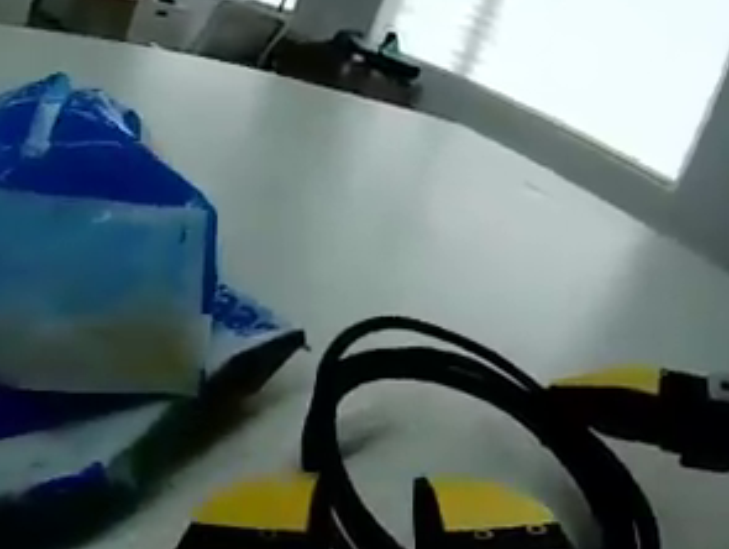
Would pixel (485, 265) be more than 800 millimeters from the camera in this shot? Write 1 for yes and 0 for no.
0
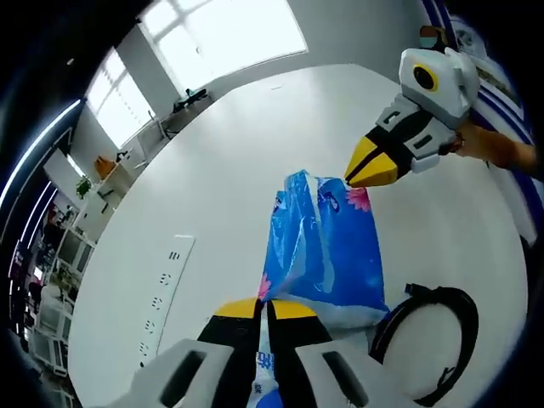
Would pixel (350, 341) be more than 50 millimeters from the camera in this shot? Write 1 for yes and 0 for no.
1
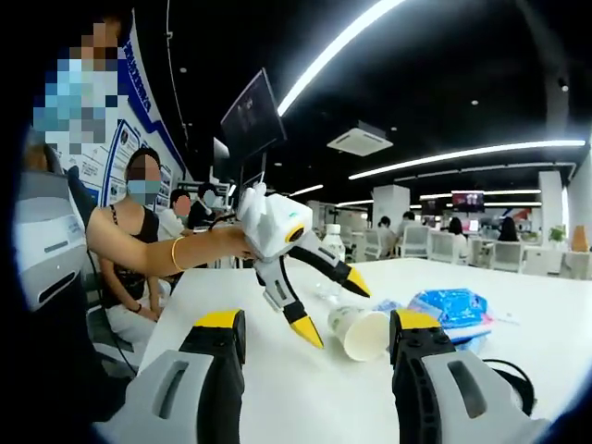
Would pixel (305, 322) be more than 300 millimeters from the camera in this shot? Write 1 for yes and 0 for no.
0
